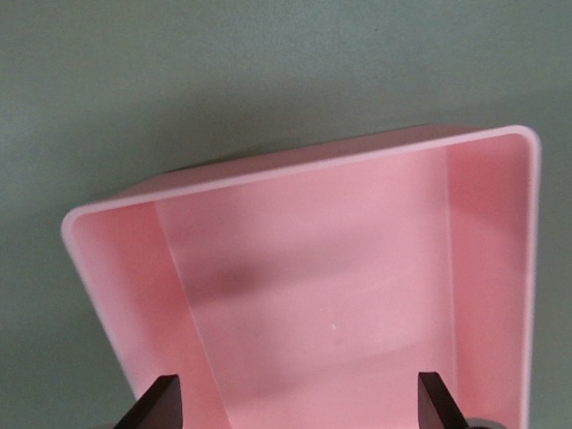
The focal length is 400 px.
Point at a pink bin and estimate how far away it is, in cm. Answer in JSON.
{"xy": [295, 281], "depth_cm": 31.6}
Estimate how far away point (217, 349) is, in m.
0.333
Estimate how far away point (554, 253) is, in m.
0.328
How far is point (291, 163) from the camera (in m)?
0.194
